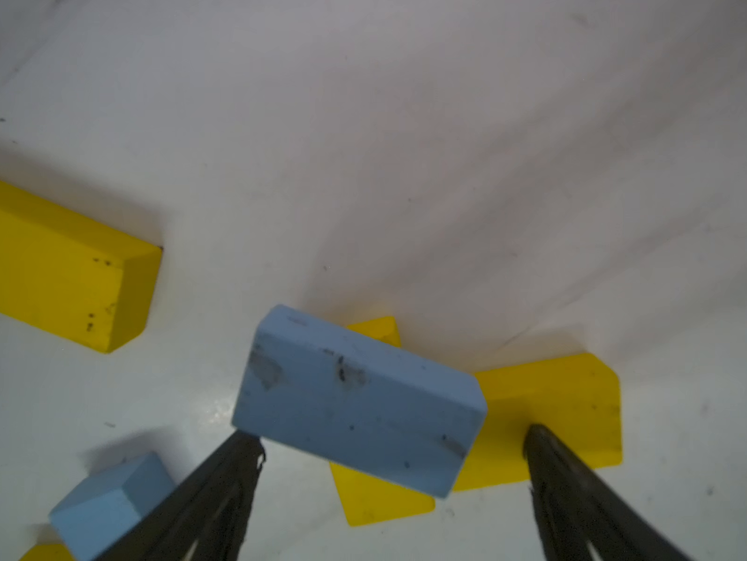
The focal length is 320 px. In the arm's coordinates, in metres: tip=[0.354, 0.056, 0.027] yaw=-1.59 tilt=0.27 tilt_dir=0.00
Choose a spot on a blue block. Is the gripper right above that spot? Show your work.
Blue block: pixel (345, 397)
Spot straight below the gripper: (391, 408)
Offset right in the image ≈ -0.010 m
Offset up in the image ≈ 0.026 m
Image right, in the arm's axes = (cos(yaw), sin(yaw)) = (cos(-1.59), sin(-1.59)) = (-0.019, -1.000)
Image up, in the arm's axes = (-sin(yaw), cos(yaw)) = (1.000, -0.019)
Move = offset right · image right + offset up · image up = -0.010 · (-0.019, -1.000) + 0.026 · (1.000, -0.019) = (0.026, 0.010) m
New position = tip + move = (0.354, 0.056) + (0.026, 0.010) = (0.380, 0.066) m
Length of the move = √(0.026² + 0.010²) = 0.028 m
Lined up (within 0.02 m)? 0.028 ≥ 0.02, so no
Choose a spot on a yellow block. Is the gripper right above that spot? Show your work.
Yellow block: pixel (41, 264)
Spot straight below the gripper: (391, 408)
Offset right in the image ≈ -0.099 m
Offset up in the image ≈ 0.051 m
Image right, in the arm's axes = (cos(yaw), sin(yaw)) = (cos(-1.59), sin(-1.59)) = (-0.019, -1.000)
Image up, in the arm's axes = (-sin(yaw), cos(yaw)) = (1.000, -0.019)
Move = offset right · image right + offset up · image up = -0.099 · (-0.019, -1.000) + 0.051 · (1.000, -0.019) = (0.053, 0.098) m
New position = tip + move = (0.354, 0.056) + (0.053, 0.098) = (0.407, 0.154) m
Length of the move = √(0.053² + 0.098²) = 0.111 m
Lined up (within 0.02 m)? 0.111 ≥ 0.02, so no
